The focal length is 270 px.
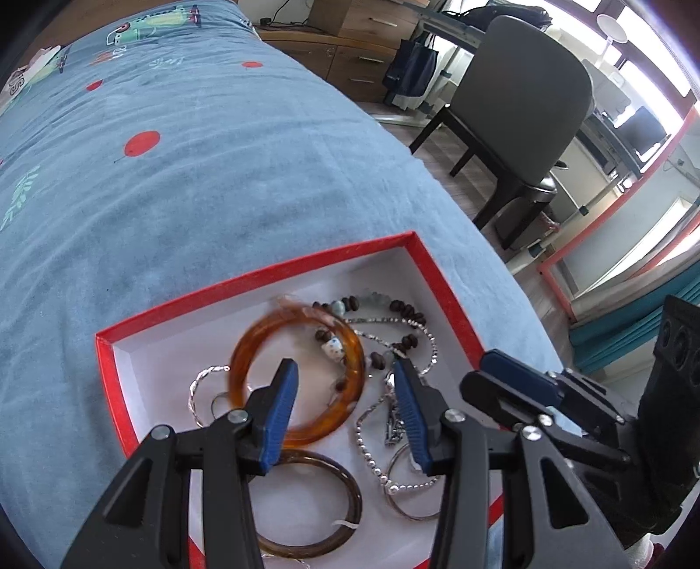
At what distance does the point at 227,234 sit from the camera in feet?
0.57

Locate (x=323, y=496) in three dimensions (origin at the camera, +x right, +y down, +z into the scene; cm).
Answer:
(-1.4, 11.8, 12.5)

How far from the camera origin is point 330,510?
12.2 centimetres

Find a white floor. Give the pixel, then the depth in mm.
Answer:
[162, 378], 125 mm

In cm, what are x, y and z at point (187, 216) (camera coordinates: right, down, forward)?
(-11.9, -5.8, 17.0)

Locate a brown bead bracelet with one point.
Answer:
(406,313)

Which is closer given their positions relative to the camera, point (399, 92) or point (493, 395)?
point (493, 395)

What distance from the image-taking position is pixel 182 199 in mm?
174

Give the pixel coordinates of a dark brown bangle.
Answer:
(350, 494)

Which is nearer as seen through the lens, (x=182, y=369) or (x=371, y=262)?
(x=182, y=369)

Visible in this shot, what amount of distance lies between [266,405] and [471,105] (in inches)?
36.86

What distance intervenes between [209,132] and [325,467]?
1.023ft

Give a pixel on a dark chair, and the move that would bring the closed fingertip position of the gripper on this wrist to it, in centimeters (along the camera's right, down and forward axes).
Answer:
[524,101], offset (49.3, -57.0, 34.1)

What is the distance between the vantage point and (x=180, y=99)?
239 mm

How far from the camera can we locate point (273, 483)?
0.12 m

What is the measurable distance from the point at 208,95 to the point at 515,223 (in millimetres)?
1241

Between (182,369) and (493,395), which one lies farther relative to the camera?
(182,369)

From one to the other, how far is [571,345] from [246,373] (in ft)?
5.19

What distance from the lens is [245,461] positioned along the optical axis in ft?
0.20

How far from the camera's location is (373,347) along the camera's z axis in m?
0.17

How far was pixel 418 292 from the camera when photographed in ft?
0.59

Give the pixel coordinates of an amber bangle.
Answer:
(244, 350)
